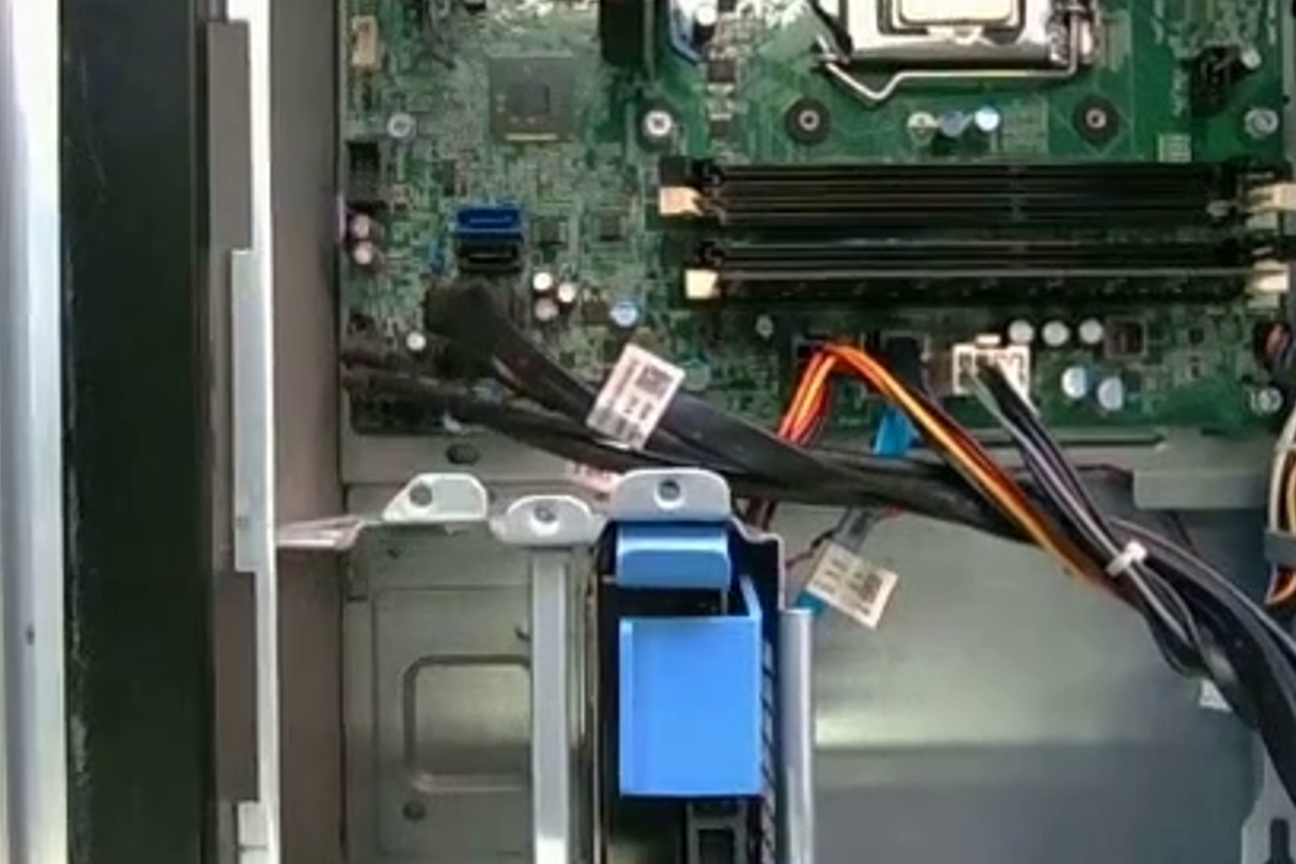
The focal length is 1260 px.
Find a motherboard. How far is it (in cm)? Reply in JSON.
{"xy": [783, 30], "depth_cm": 32.7}
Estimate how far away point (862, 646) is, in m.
0.344
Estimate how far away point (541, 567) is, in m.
0.188
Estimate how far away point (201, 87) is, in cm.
16.9
